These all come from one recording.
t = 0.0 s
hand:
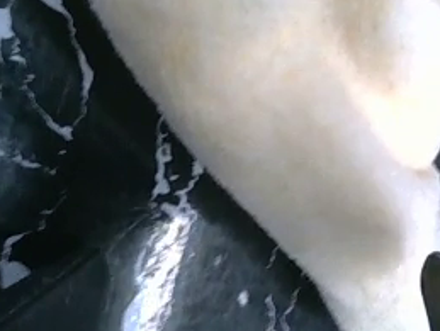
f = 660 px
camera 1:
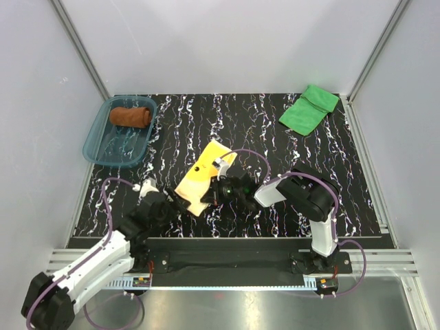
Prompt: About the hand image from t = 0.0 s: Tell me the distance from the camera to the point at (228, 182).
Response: ~15.4 cm.

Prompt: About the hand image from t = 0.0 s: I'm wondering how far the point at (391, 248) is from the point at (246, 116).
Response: ~5.8 cm.

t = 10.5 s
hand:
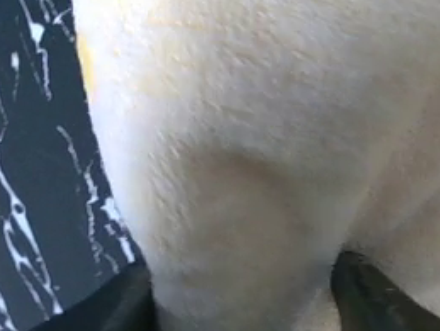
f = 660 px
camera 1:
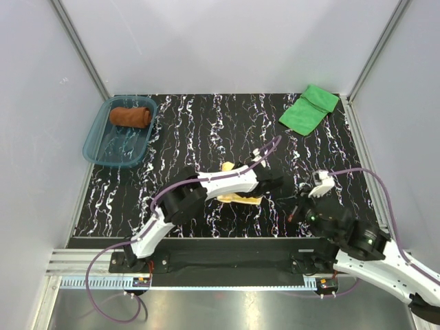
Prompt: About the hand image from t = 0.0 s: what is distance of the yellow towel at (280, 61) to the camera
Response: ~13.0 cm.

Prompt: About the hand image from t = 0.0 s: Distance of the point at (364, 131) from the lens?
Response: ~15.2 cm.

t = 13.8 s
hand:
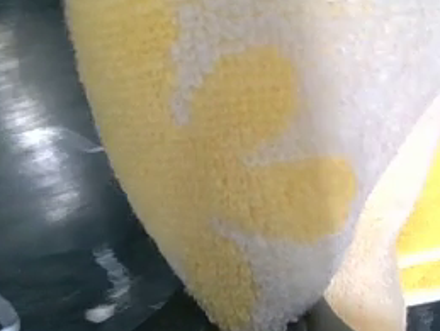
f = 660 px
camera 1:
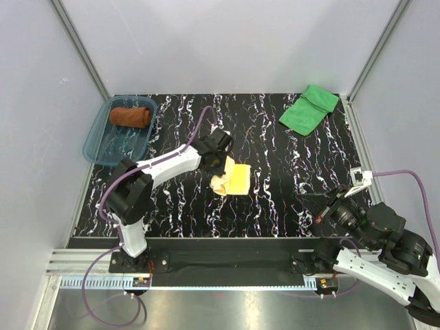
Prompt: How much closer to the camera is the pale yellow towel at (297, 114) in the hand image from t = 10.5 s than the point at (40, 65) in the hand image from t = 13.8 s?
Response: 6.7 cm.

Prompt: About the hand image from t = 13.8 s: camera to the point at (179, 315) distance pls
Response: ~10.4 cm.

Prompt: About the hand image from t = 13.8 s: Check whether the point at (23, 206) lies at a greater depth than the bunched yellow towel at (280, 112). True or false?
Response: True.

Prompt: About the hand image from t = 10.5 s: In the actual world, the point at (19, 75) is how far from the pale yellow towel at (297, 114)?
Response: ~17.6 cm.

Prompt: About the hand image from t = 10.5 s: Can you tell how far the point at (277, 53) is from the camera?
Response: ~11.0 cm.

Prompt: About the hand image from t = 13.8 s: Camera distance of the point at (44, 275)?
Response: ~20.3 cm.

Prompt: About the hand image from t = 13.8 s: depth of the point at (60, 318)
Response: ~20.9 cm.

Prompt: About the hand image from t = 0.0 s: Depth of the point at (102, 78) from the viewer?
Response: ~14.7 cm.

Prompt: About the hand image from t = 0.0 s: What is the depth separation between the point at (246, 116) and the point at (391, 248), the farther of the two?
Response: ~3.0 cm.

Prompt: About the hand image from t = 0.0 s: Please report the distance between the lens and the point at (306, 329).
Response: ~19.8 cm.

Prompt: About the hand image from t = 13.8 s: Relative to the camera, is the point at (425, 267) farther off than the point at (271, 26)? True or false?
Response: True.

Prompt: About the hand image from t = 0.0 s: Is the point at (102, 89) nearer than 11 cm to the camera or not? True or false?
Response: False.

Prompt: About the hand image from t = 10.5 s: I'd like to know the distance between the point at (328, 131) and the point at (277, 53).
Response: ~1.7 cm.

